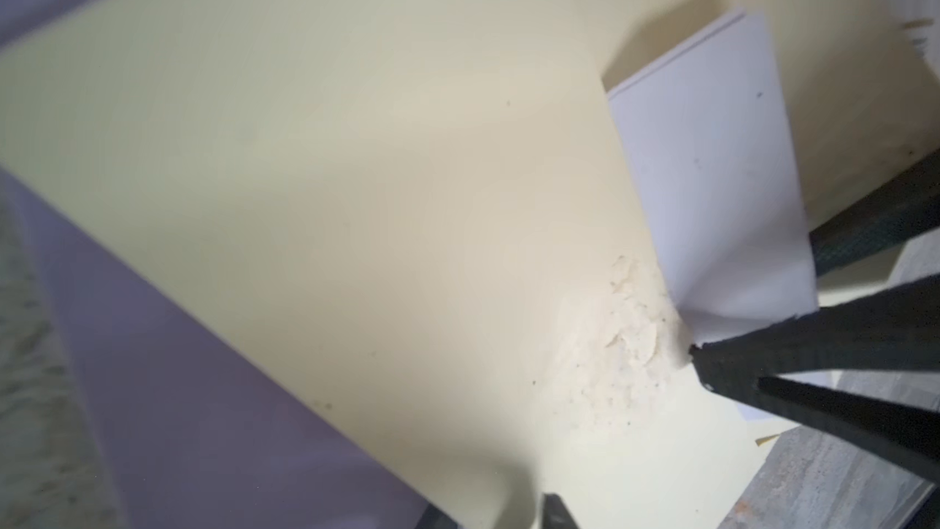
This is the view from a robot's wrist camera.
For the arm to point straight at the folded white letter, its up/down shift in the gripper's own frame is 2.8 inches up.
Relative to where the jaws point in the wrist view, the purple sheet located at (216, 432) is 1.3 inches up.
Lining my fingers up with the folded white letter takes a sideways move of 2.4 inches right.
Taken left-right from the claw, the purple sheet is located 2.1 inches left.
